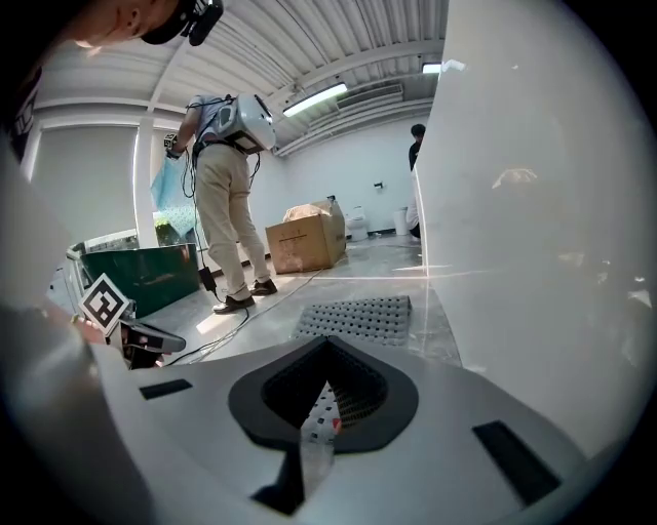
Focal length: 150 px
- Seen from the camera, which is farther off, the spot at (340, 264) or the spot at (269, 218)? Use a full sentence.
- Between the spot at (269, 218) and the spot at (340, 264), the one that lies farther from the camera is the spot at (269, 218).
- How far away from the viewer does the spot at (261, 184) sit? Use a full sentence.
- The z-distance from the camera to the spot at (261, 184) is 307 cm.
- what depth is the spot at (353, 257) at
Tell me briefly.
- The spot at (353, 257) sits 152 cm from the camera.
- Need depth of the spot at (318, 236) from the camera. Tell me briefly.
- The camera depth at the spot at (318, 236) is 124 cm.
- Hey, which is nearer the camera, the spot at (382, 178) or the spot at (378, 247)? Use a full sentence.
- Of the two, the spot at (382, 178) and the spot at (378, 247), the one nearest the camera is the spot at (378, 247).
